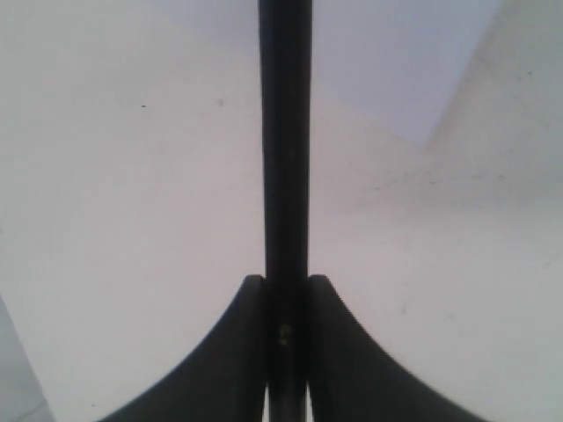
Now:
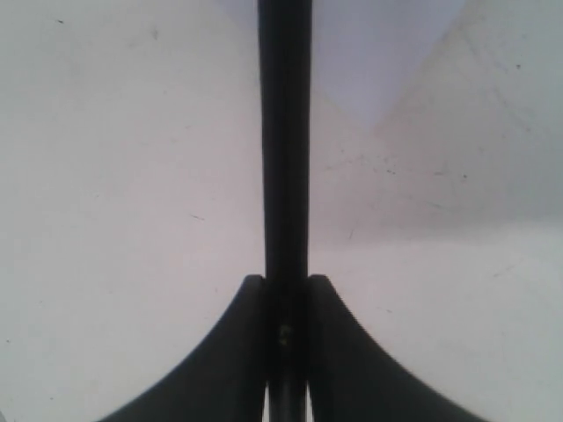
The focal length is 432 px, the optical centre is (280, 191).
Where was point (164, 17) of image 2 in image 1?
[225, 86]
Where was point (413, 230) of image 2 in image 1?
[464, 231]
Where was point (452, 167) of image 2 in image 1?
[488, 167]
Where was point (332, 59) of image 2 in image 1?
[367, 94]
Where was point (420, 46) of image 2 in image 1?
[440, 71]
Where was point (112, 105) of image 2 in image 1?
[187, 165]
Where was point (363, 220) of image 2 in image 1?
[416, 229]
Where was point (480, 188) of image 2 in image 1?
[517, 182]
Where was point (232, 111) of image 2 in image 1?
hidden
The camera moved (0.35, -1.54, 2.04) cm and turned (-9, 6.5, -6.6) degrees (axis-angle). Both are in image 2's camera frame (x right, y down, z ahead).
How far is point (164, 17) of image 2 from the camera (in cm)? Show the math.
Same point in image 1: (225, 86)
Lens distortion: small
Without the rotation = (225, 86) rotated by (9, -6.5, 6.6) degrees = (187, -1)
Disparity in x = 187 - 164 = 23 px
Pixels from centre = 187 - 280 = -93 px
Depth = (focal length · move right - pixels from centre · move ahead) / disparity = (432 · 0.35 - (-93) · 2.04) / 23 = (151.2 - (-189.72)) / 23 = 340.92 / 23 = 14.8 cm
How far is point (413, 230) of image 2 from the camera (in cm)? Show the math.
Same point in image 1: (464, 231)
Lens distortion: small
Without the rotation = (464, 231) rotated by (9, -6.5, 6.6) degrees = (406, 180)
Disparity in y = 180 - 230 = -50 px
Pixels from centre = 180 - 191 = -11 px
Depth = (focal length · move down - pixels from centre · move ahead) / disparity = (432 · (-1.54) - (-11) · 2.04) / (-50) = (-665.28 - (-22.44)) / (-50) = -642.84 / (-50) = 12.9 cm
